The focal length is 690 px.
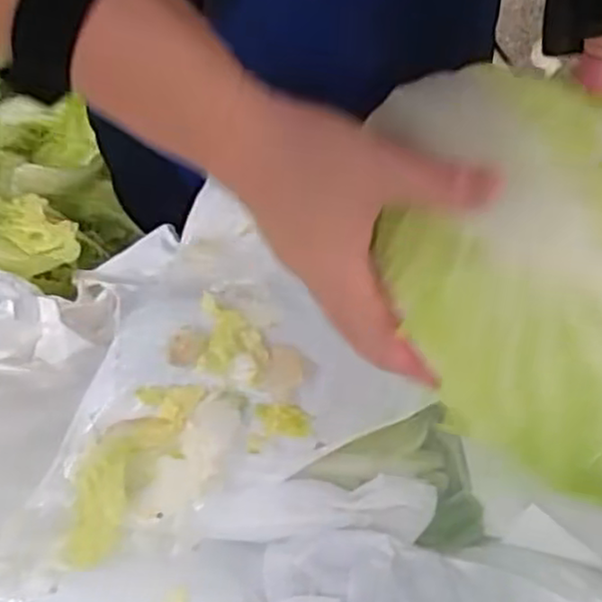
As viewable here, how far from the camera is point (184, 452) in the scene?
0.409 metres

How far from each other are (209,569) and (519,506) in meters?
0.177

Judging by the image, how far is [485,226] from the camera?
301mm

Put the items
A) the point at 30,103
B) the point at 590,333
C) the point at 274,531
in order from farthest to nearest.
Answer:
1. the point at 30,103
2. the point at 274,531
3. the point at 590,333

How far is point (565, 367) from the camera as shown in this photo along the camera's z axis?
0.893 feet

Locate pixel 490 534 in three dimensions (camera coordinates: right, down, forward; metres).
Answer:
(0.109, 0.134, 0.370)

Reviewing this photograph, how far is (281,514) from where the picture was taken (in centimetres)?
38.6

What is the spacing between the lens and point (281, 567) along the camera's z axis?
0.368 m

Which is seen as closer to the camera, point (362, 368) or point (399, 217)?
point (399, 217)

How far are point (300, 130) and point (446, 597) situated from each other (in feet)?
0.804

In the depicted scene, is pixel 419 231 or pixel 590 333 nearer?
pixel 590 333

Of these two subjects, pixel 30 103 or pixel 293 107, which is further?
pixel 30 103

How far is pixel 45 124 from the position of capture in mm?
827

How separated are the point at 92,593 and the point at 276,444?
12.5 cm

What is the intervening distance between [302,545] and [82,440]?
0.158 m

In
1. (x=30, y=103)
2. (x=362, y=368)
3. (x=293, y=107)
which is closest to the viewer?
(x=293, y=107)

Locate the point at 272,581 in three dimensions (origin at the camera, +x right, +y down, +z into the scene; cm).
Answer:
(-1.6, 15.3, 36.3)

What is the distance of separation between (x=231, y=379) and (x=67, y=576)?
14.0 centimetres

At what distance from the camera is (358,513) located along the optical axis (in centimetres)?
38.1

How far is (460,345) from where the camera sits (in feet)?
0.964

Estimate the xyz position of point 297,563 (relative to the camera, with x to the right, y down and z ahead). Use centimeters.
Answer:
(-0.2, 14.4, 36.6)

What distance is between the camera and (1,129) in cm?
81.0

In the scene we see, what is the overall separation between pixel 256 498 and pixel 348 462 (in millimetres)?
57
